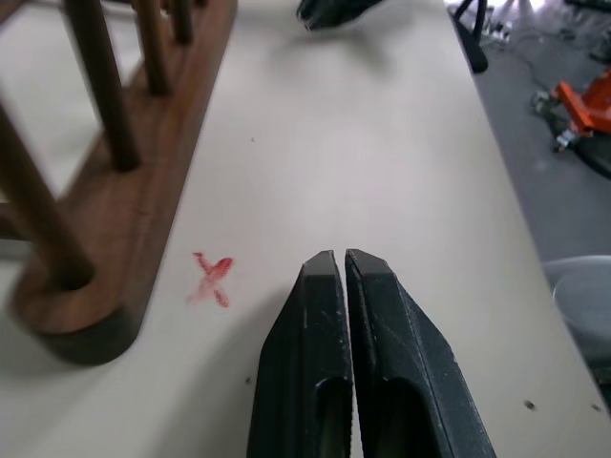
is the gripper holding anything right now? no, its fingers look nearly closed with nothing between them.
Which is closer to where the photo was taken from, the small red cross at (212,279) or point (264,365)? point (264,365)
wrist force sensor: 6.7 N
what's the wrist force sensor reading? it's reading 6.7 N.
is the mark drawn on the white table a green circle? no, it's a red x
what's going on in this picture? a dark gripper is over a white table with a red x marked on it, next to a brown wooden rack with upright pegs, and there's some orange equipment on the floor in the background.
